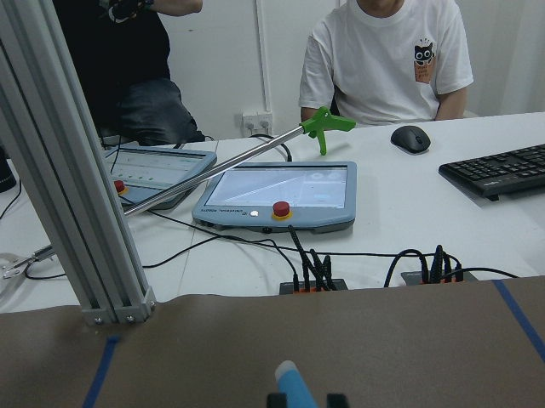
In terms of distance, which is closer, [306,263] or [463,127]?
[306,263]

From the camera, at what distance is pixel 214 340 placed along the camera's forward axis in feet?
1.267

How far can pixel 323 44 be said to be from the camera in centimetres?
121.6

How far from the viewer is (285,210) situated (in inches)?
26.40

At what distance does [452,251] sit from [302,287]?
0.848 ft

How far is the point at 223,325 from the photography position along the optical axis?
40.1cm

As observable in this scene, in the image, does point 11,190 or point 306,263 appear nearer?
point 306,263

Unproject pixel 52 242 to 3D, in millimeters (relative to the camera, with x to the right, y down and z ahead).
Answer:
(-199, 36, 354)

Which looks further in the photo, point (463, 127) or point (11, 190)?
point (463, 127)

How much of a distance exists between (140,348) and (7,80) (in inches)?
10.24

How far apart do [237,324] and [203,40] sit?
195.4 centimetres

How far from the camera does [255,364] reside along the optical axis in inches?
14.21

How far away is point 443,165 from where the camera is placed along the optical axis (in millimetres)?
821

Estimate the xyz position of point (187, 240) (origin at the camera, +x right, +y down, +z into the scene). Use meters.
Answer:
(-0.153, 0.068, 0.706)

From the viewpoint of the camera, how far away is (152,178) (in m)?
0.855

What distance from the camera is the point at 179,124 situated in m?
1.170

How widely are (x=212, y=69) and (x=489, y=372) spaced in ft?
6.794

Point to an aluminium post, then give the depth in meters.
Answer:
(77,212), 0.337 meters
